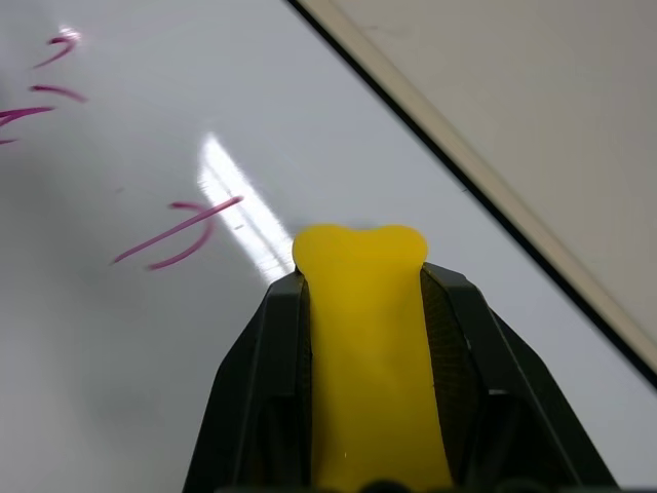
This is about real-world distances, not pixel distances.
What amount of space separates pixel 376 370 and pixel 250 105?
0.11m

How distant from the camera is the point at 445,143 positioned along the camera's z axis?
14.4cm

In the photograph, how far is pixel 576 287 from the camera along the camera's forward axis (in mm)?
131

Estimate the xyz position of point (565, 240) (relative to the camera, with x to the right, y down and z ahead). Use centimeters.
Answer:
(8.2, -0.2, 13.6)

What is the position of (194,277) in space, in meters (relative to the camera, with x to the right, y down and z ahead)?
(-0.042, 0.010, 0.131)

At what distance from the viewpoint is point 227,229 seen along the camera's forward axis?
0.446 ft

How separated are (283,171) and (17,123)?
3.80 inches

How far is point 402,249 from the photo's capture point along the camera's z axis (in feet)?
0.32

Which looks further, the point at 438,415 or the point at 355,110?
the point at 355,110

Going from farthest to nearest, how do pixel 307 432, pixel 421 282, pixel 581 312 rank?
pixel 581 312 > pixel 421 282 > pixel 307 432

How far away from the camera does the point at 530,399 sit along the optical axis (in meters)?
0.06

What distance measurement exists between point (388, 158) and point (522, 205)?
4.9 cm

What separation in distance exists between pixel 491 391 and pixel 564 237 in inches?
3.80

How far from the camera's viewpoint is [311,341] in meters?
0.09

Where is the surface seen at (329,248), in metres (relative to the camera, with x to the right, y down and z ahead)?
(0.001, 0.000, 0.097)

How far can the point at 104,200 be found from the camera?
0.446 ft

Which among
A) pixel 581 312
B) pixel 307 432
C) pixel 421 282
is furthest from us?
pixel 581 312

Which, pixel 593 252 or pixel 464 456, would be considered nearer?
pixel 464 456

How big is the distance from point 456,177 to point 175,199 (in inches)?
3.82

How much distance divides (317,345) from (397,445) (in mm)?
25

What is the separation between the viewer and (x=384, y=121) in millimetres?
145

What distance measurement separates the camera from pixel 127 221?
0.441 ft
